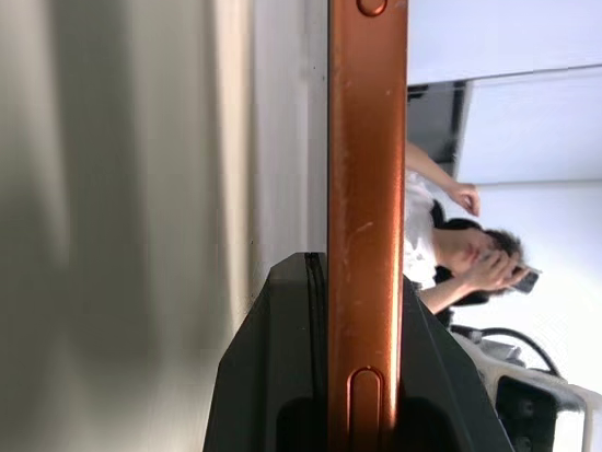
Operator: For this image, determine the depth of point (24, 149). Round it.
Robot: 9 cm
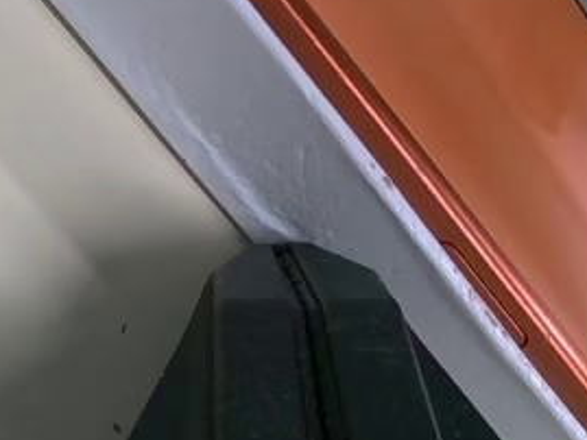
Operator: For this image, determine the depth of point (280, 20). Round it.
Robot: 9 cm
